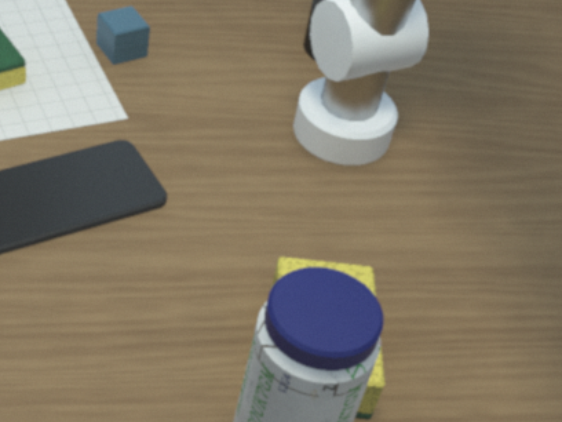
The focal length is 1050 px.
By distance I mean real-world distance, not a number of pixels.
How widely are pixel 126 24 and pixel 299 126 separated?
17.4cm

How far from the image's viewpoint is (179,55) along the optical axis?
3.019 feet

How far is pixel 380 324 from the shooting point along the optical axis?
1.781 ft

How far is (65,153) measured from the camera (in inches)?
31.26

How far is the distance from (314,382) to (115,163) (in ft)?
1.060

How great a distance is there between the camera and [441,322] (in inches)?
29.40

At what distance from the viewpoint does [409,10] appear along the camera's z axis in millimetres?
771

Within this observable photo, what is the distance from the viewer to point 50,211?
74.8cm

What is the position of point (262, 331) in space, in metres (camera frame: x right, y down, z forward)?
(-0.010, 0.063, 0.549)

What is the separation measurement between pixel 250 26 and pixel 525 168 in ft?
0.916

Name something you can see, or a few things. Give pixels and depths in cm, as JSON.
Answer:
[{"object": "cube", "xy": [123, 35], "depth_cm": 87.7}, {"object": "phone", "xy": [48, 199], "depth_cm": 75.6}, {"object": "jar", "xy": [303, 382], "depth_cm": 53.6}]

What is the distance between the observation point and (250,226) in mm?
783

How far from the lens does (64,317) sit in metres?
0.691

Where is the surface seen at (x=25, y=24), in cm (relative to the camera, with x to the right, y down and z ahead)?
(-22.6, -16.5, 91.6)
